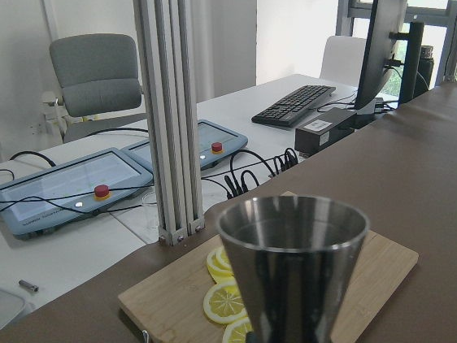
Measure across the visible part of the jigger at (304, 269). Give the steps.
Real size ≈ 6.4 cm
Endpoints: (232, 269), (353, 269)
Size in the image = 353 - 232 = 121 px
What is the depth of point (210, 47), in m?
2.573
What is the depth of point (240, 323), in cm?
41.8
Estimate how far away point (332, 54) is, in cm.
265.0
